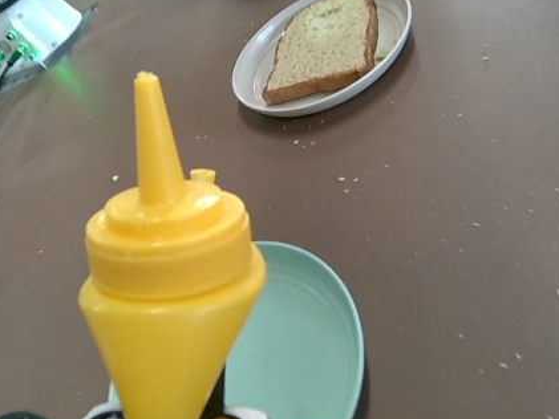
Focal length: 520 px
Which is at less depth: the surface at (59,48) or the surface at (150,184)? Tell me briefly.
Should be the surface at (150,184).
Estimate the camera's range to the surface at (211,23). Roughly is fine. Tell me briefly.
About 738 mm.
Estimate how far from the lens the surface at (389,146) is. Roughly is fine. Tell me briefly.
That's 445 mm.
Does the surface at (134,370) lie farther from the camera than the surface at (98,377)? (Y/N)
N
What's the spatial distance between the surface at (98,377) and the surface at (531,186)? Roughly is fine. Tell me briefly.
Around 369 mm.
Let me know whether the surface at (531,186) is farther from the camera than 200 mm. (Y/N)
Y
